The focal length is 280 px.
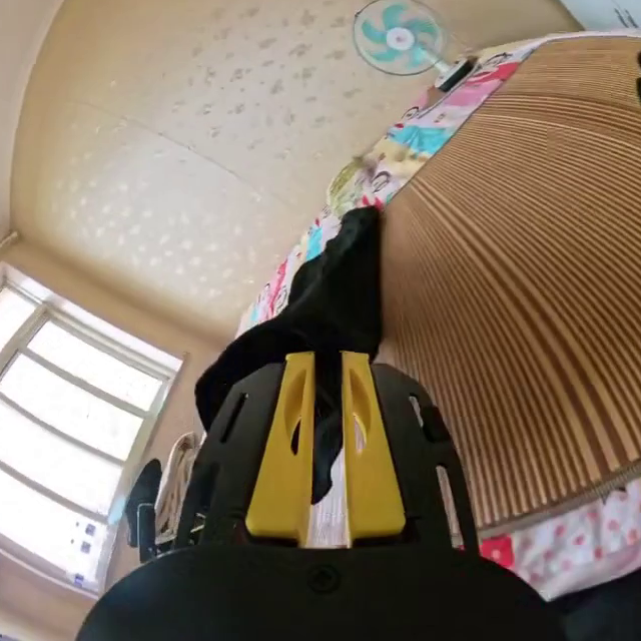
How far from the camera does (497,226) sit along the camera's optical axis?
14.27 inches

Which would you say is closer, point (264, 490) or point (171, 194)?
point (264, 490)

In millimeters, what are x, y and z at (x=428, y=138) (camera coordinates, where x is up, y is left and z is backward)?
(613, -348, -803)

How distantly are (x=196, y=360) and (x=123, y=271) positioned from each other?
0.91 meters

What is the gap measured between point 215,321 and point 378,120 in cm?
173.0

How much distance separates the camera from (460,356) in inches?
12.33

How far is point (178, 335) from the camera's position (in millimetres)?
2115

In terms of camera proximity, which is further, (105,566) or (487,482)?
(105,566)

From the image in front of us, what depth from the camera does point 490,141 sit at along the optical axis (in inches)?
18.87

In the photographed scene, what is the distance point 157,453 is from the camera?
1.52 meters

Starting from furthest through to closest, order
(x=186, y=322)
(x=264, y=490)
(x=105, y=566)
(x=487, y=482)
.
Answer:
(x=186, y=322), (x=105, y=566), (x=487, y=482), (x=264, y=490)

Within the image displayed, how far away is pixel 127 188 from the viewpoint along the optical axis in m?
1.45

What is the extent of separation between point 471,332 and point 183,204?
1736mm

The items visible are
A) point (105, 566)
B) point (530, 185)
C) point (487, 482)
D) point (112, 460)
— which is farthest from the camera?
point (112, 460)

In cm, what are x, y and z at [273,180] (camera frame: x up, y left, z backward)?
(76.2, 24.9, -143.9)

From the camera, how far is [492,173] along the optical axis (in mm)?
428

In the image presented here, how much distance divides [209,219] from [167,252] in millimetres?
423

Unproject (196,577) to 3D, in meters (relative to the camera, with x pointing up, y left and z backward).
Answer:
(-0.048, 0.024, -0.036)

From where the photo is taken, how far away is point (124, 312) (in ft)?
6.40

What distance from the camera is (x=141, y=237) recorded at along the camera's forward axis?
5.501 feet

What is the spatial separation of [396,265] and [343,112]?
109.1 centimetres

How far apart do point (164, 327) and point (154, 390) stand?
0.51 meters

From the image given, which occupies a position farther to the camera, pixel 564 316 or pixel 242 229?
pixel 242 229
